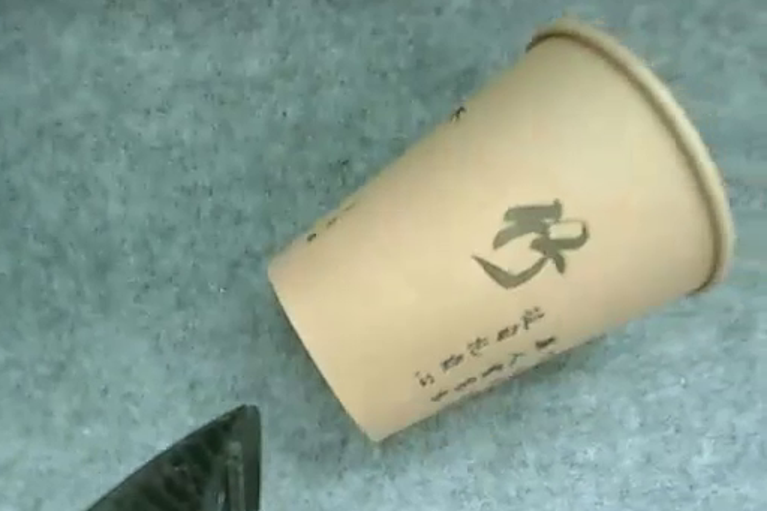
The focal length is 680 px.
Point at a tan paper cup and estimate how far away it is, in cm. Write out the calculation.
Position in the image: (556, 212)
Edges: (304, 345), (689, 121)
Span in pixels = √((689 - 304)² + (345 - 121)²) = 445 px
Actual span ≈ 8.9 cm
Depth = focal length × actual span / span in pixels = 680 × 8.9 / 445 = 13.6 cm
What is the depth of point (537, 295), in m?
0.146
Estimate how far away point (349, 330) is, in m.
0.152
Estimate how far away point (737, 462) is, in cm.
20.6
